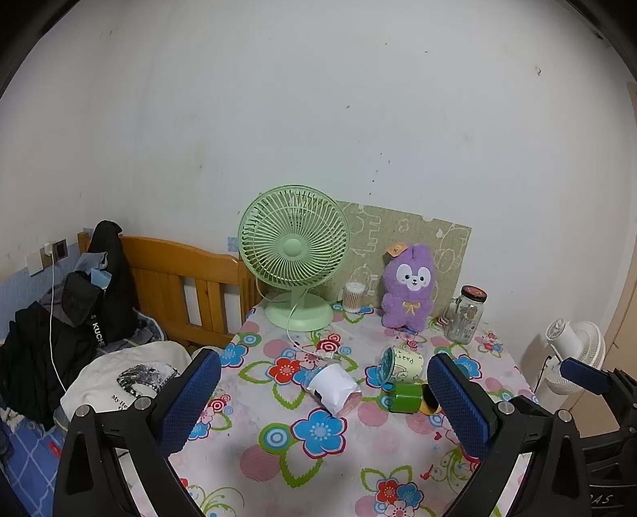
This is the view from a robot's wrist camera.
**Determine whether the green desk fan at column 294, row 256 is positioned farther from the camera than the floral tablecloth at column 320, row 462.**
yes

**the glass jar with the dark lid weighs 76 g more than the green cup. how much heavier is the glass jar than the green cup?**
76 g

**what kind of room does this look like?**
it looks like a bedroom corner with plain white walls and a wooden bed frame.

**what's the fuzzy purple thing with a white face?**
a plush toy

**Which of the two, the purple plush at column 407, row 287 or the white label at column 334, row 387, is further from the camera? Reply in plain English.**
Of the pair the purple plush at column 407, row 287 and the white label at column 334, row 387, the one farther out is the purple plush.

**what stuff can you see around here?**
there are two fans, a plush toy, a glass jar, some cups, a table with a patterned cover, and a pile of clothes.

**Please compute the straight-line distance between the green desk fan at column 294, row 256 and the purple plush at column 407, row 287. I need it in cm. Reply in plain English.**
The distance from the green desk fan at column 294, row 256 to the purple plush at column 407, row 287 is 29.9cm.

